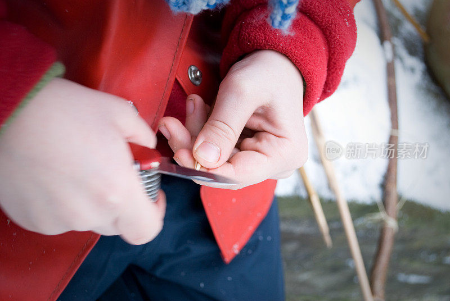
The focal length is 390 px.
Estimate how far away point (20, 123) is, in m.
0.195
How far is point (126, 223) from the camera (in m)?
0.230
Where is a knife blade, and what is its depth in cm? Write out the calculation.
Pixel: (192, 173)
Endpoints: (159, 165), (238, 183)
Apparent span = √((238 - 159)² + (183 - 165)²) = 81 px
True span ≈ 5.3 cm
Depth = focal length × true span / apparent span = 390 × 5.3 / 81 = 25.5 cm
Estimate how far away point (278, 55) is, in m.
0.295
